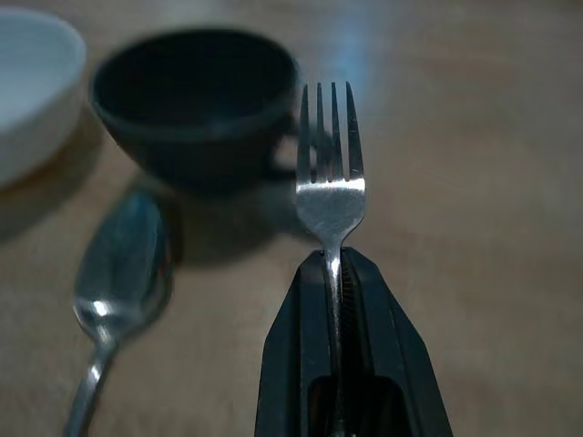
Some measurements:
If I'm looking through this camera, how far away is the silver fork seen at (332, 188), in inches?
Roughly 4.7 inches from the viewpoint.

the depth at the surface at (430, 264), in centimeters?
17.5 centimeters, roughly.

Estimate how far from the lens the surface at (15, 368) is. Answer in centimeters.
The depth is 14.0 centimeters.

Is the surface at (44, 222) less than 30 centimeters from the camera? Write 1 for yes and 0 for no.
1

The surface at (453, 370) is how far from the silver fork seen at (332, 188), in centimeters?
Approximately 8.8 centimeters.

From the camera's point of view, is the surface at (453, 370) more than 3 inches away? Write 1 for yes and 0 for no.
1

